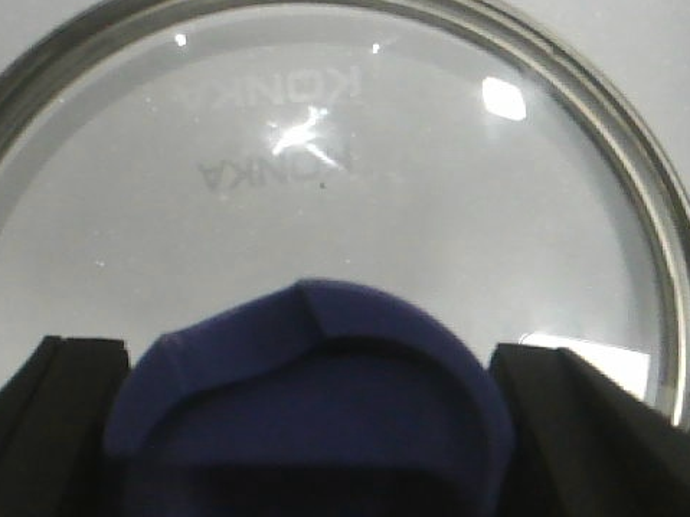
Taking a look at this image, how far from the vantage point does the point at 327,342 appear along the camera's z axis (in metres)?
0.087

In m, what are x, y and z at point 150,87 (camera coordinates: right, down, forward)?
(-0.042, -0.037, 0.149)

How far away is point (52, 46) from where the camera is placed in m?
0.144

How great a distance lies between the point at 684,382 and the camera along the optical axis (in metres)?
0.159

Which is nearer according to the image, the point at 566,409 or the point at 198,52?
the point at 566,409

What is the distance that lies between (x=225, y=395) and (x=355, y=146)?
0.079 metres

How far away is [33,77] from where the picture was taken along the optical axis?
5.72 inches

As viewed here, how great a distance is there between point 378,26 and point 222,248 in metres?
0.058

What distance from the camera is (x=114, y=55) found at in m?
0.147

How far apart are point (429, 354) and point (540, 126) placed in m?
0.082

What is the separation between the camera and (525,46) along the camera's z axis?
148 millimetres

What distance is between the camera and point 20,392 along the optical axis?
3.55 inches

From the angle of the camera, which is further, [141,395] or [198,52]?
[198,52]

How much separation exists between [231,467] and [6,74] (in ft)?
0.339

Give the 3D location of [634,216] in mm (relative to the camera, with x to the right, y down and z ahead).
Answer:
(62, -9, 157)

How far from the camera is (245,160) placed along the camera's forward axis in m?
0.153

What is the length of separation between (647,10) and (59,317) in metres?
0.143

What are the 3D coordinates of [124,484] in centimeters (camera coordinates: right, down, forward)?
(-2.7, 2.7, 8.5)

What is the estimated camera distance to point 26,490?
0.076 meters

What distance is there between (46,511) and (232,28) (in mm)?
106

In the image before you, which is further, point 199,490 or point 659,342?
point 659,342
